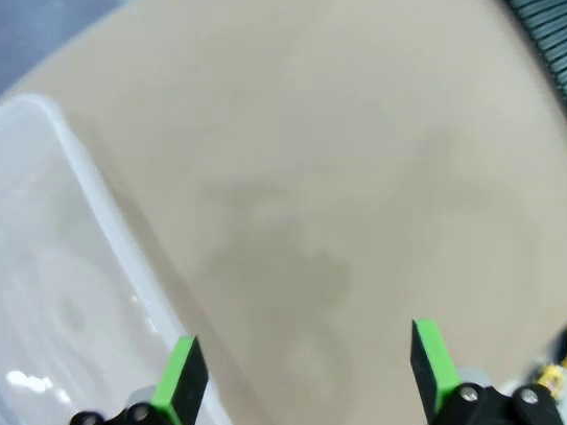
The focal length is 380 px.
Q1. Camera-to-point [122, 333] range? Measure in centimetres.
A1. 33.6

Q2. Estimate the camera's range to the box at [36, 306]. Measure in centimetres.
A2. 33.1

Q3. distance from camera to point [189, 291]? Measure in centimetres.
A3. 34.7

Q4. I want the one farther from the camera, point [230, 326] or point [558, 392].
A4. point [558, 392]

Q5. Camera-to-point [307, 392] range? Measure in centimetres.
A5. 34.9

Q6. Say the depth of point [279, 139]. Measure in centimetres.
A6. 35.8

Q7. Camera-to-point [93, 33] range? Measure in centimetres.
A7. 35.1

